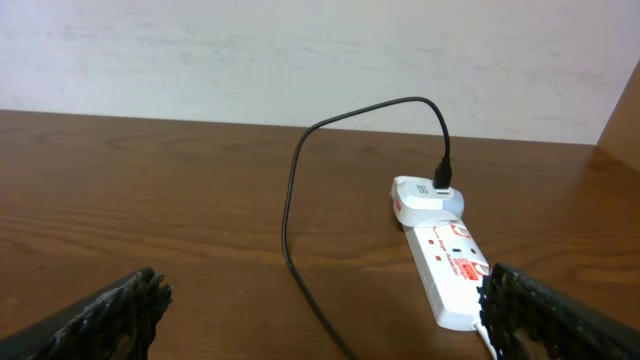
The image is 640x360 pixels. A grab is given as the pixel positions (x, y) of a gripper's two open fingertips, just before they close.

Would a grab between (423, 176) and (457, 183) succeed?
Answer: Yes

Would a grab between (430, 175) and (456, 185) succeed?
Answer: Yes

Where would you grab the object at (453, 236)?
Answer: [[388, 179], [459, 183]]

